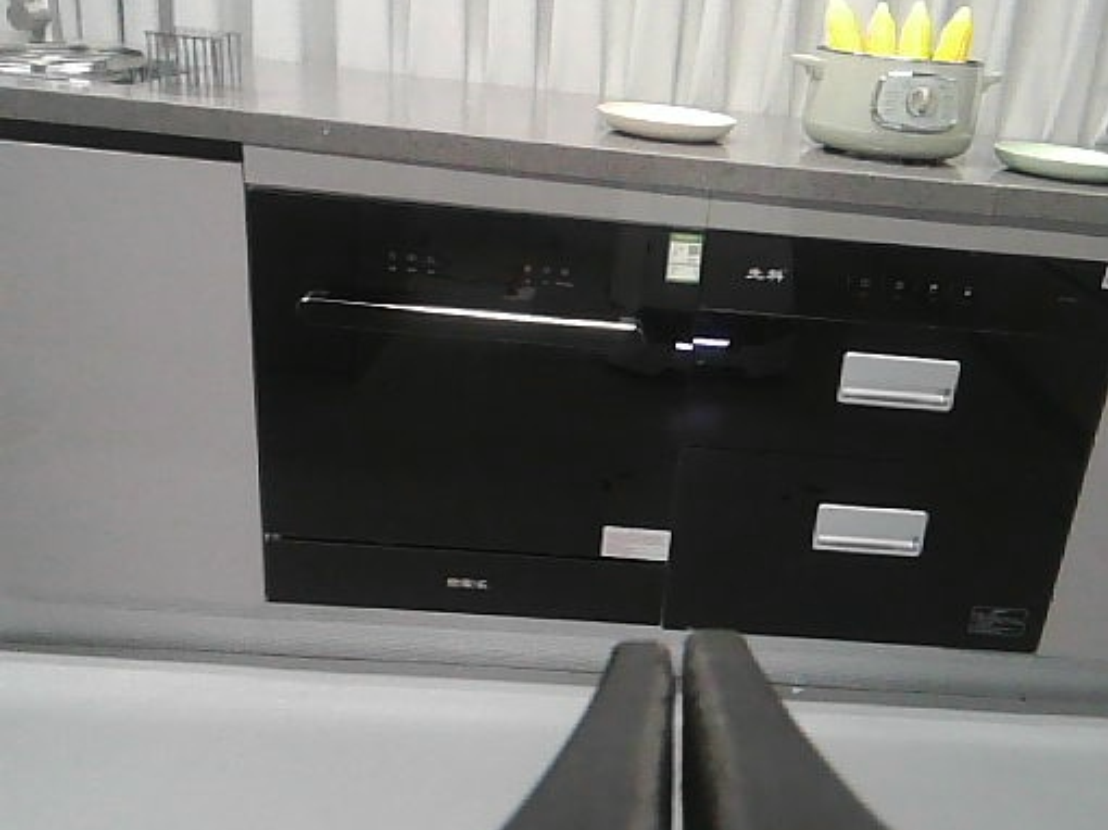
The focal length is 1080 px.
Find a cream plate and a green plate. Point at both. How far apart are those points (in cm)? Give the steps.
Cream plate: at (668, 118), depth ≈ 155.6 cm
Green plate: at (1065, 161), depth ≈ 144.1 cm
Gap in the image plane ≈ 53.6 cm
Depth gap = 155.6 - 144.1 = 11.5 cm
Total distance = sqrt(gap in the image plane^2 + depth gap^2) = sqrt(53.6^2 + 11.5^2) = 54.8 cm
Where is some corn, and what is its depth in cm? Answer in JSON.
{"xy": [883, 35], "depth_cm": 157.8}
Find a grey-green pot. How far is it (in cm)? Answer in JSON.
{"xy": [894, 109], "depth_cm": 142.6}
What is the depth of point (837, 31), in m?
1.54
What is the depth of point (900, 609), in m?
1.65
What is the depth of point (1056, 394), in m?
1.51
